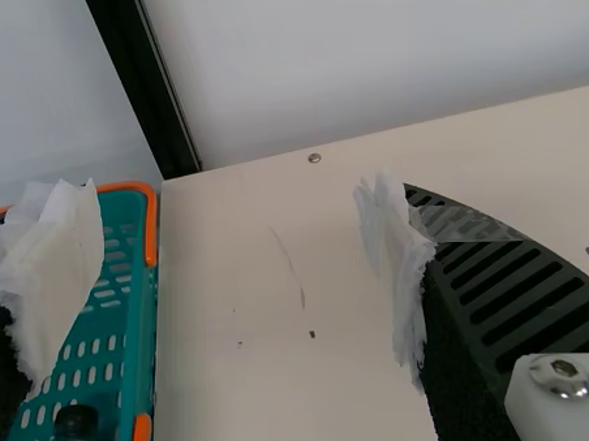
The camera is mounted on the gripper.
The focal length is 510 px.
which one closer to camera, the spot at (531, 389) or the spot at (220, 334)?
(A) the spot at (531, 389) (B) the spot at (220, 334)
A
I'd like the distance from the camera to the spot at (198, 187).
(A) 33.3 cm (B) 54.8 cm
B
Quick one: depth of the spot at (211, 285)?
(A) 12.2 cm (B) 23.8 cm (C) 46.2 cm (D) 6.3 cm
C
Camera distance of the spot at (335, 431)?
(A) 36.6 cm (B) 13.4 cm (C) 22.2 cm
A
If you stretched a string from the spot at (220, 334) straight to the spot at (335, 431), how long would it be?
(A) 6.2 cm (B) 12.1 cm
B
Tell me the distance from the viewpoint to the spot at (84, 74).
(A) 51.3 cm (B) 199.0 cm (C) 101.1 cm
A
